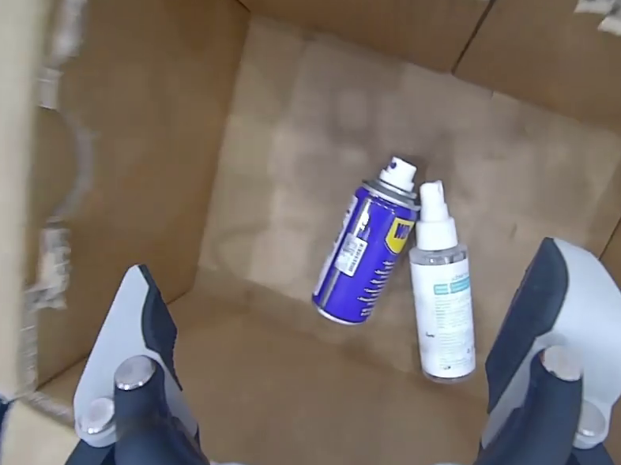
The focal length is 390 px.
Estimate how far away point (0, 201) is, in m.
0.146
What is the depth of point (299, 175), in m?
0.287
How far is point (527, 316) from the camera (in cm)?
8.9
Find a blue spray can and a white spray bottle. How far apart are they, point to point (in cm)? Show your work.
Blue spray can: at (368, 245), depth ≈ 24.9 cm
White spray bottle: at (443, 301), depth ≈ 25.4 cm
Difference across the image ≈ 6.2 cm
Depth difference = 25.4 − 24.9 = 0.5 cm
Straight-line distance = √(difference across the image² + depth difference²) = √(6.2² + 0.5²) = 6.2 cm
